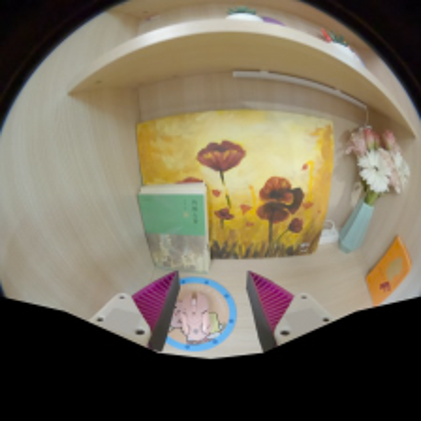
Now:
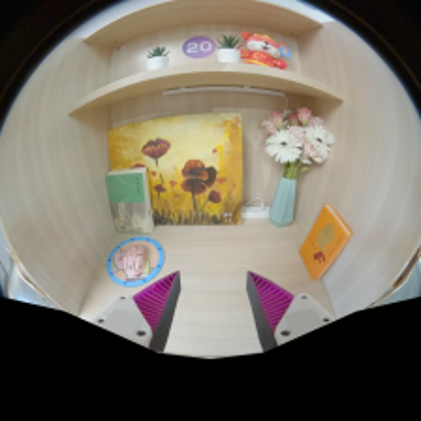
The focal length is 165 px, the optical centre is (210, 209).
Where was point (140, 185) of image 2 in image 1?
[198, 212]
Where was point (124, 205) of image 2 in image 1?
[170, 238]
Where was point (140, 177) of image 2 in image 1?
[198, 201]
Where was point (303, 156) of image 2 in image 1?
[388, 185]
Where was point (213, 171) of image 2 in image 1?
[300, 194]
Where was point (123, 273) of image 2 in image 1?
[181, 333]
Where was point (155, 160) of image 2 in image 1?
[219, 174]
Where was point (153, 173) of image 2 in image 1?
[215, 193]
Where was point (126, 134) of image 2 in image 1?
[170, 131]
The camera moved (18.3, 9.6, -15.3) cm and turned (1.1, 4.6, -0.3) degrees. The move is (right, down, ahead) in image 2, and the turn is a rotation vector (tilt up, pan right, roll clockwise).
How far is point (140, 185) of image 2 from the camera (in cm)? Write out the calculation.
In image 1: (198, 212)
Lens distortion: too large to triangulate
Depth by eye ≈ 52.2 cm
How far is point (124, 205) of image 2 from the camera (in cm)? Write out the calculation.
In image 1: (170, 238)
Lens distortion: too large to triangulate
Depth by eye ≈ 55.6 cm
